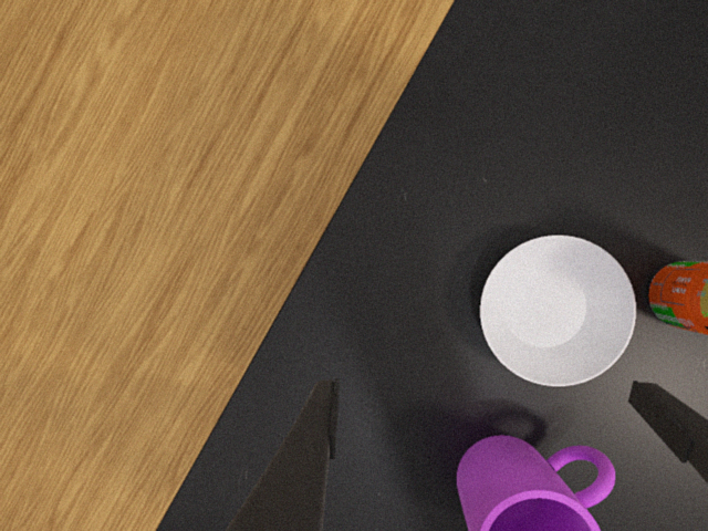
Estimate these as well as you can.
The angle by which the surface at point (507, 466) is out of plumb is 1°.
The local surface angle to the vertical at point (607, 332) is 41°.
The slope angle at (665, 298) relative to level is 90°.
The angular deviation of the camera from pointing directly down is 4°.
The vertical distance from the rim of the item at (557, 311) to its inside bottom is 27 millimeters.
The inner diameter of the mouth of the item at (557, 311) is 110 millimeters.
